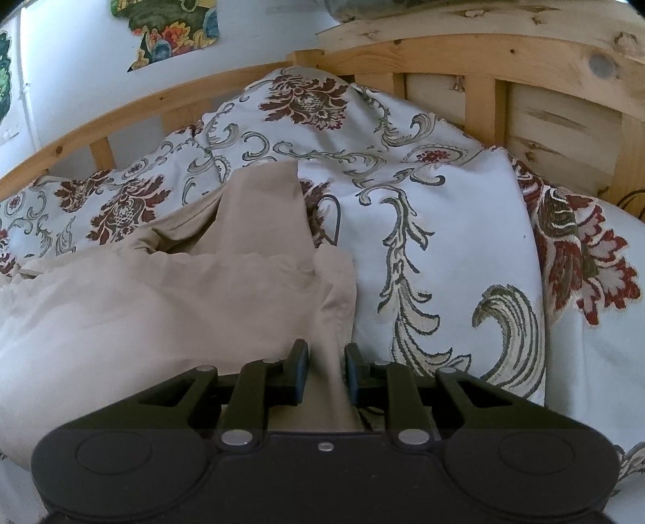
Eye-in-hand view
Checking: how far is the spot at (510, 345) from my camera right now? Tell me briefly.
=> Its depth is about 10.6 centimeters.
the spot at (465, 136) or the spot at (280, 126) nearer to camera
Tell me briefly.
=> Going with the spot at (465, 136).
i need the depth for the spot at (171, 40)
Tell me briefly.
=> It's about 48.5 centimeters away.
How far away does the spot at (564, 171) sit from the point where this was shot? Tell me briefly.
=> It's about 22.7 centimeters away.
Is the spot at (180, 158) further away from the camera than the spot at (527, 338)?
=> Yes.
